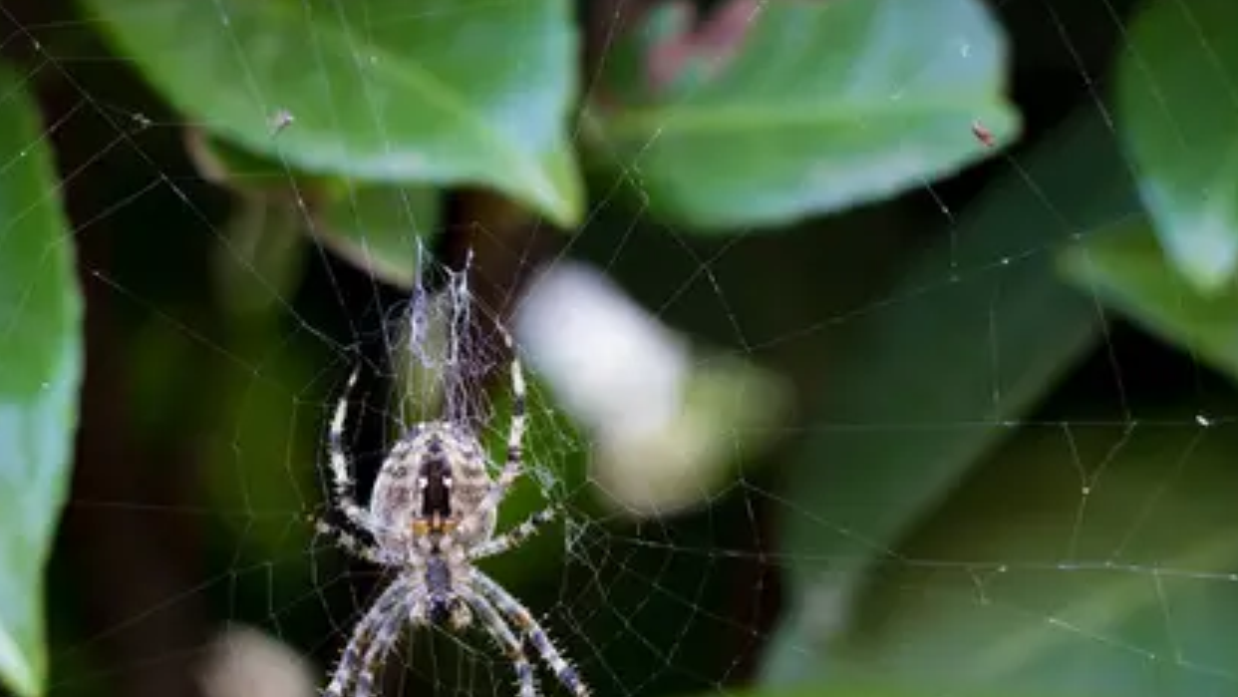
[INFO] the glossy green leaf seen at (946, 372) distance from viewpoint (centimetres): 26.6
